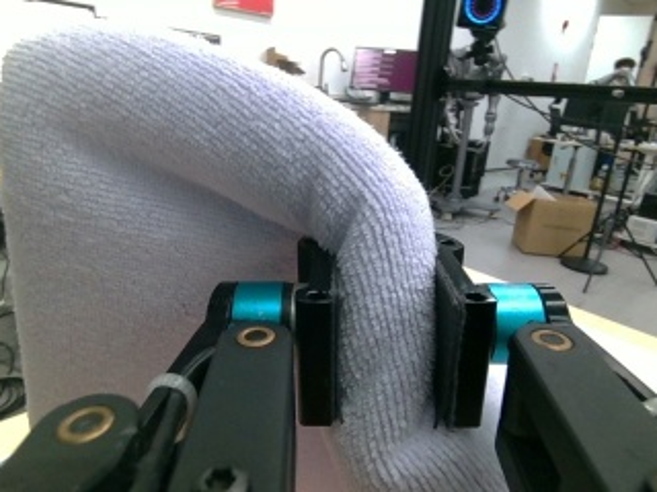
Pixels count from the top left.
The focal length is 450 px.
farther from viewpoint the towel at <208, 206> vs the surface at <577, 279>	The surface at <577, 279>.
farther from viewpoint the surface at <399, 107> vs the surface at <366, 302>	The surface at <399, 107>.
farther from viewpoint the surface at <586, 261> vs the surface at <483, 162>	The surface at <483, 162>.
farther from viewpoint the surface at <306, 417> vs the surface at <641, 249>	The surface at <641, 249>.
the surface at <641, 249> to the towel at <208, 206> dist	3.6 m.
